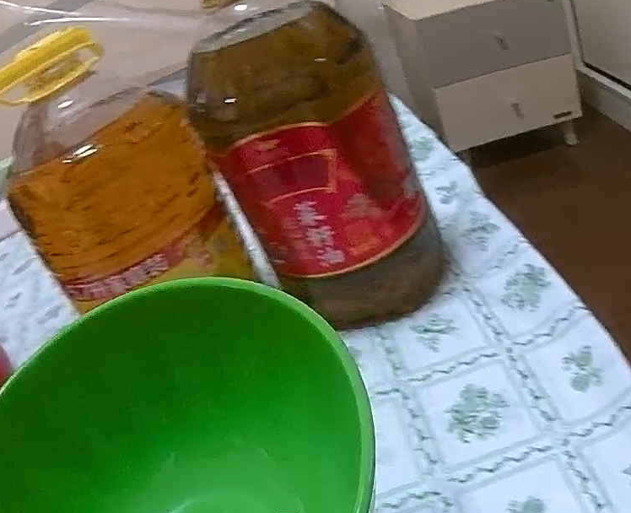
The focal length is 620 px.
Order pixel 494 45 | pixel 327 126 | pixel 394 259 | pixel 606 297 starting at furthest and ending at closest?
1. pixel 494 45
2. pixel 606 297
3. pixel 394 259
4. pixel 327 126

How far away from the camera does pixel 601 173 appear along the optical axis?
5.168ft

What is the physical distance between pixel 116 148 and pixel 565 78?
1.498 meters

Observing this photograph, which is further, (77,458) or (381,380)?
(381,380)

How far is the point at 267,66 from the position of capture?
445 mm

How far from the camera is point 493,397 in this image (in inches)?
17.37

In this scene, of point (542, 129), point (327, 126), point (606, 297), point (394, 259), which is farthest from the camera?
point (542, 129)

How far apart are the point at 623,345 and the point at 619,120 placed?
949 mm

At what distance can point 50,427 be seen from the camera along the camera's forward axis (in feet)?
0.635

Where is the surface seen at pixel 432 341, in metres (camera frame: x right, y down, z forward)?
(0.097, 0.069, 0.515)

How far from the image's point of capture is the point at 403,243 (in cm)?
53.6

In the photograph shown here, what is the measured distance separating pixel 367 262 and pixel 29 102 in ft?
1.027

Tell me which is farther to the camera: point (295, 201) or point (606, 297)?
point (606, 297)

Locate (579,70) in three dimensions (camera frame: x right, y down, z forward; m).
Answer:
(0.835, -0.637, 1.871)

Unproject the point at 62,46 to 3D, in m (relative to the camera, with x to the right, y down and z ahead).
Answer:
(-0.181, -0.160, 0.419)

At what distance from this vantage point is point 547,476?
0.372 m

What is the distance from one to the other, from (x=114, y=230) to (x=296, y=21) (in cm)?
21.1

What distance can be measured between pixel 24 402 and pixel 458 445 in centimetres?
31.2

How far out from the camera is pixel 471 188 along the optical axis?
0.676m

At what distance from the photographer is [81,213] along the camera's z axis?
18.47 inches

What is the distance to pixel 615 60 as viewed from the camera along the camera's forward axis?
5.510ft

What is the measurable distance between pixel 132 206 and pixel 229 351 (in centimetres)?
31.1

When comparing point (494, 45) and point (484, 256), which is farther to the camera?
point (494, 45)
